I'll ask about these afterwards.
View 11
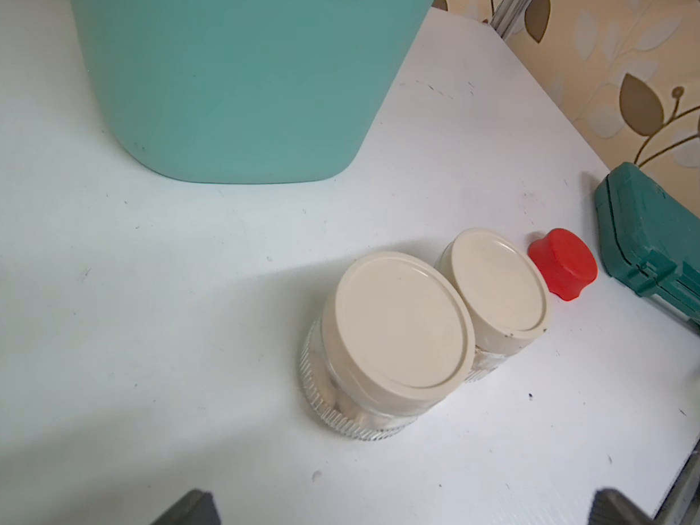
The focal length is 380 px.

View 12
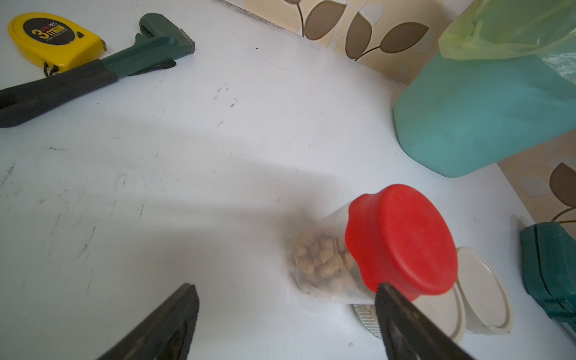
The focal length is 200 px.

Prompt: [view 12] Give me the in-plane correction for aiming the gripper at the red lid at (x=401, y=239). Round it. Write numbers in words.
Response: three inches right / zero inches up

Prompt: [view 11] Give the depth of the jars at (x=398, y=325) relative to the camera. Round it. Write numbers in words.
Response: seven inches

